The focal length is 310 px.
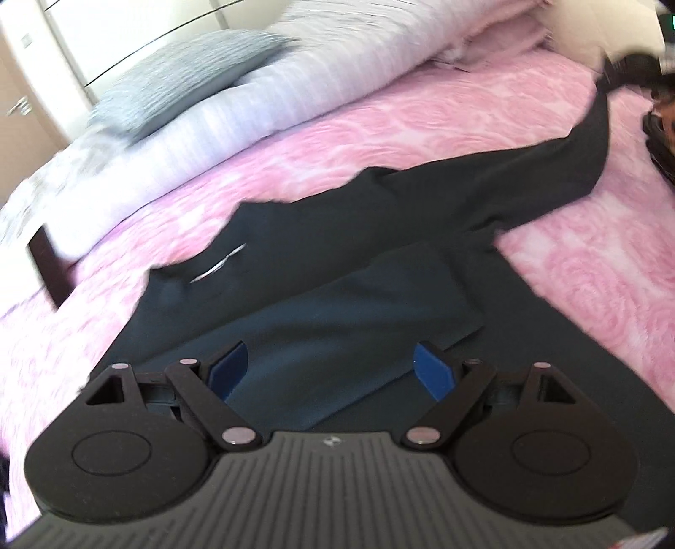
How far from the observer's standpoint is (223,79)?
0.48 metres

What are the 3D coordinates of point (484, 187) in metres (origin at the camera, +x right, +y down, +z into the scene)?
(0.170, -0.108, 0.327)

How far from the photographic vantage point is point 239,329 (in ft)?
1.02

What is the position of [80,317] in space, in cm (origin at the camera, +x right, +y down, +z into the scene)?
(-44.2, 6.3, 40.4)

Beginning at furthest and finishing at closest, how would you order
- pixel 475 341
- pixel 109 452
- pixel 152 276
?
1. pixel 152 276
2. pixel 475 341
3. pixel 109 452

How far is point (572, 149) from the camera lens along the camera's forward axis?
322 millimetres

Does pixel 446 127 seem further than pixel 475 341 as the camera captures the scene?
Yes

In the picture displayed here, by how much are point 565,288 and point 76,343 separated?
671 mm

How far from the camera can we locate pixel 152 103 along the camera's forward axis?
0.44m

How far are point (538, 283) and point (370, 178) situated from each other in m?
0.24

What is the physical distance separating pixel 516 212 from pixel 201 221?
432mm

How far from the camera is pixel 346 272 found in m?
0.32

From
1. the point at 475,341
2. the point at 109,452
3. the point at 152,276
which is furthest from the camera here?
the point at 152,276

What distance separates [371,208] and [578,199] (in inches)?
10.47

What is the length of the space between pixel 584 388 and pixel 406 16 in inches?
26.42

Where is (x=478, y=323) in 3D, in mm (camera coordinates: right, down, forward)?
(124, 37, 258)

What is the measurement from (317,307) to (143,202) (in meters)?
0.42

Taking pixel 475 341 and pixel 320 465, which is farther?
pixel 475 341

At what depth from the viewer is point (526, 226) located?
0.30 meters

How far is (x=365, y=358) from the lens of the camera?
0.27m

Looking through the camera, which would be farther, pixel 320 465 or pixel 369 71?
pixel 369 71

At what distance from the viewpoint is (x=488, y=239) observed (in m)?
0.30

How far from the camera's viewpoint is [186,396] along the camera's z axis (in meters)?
0.08
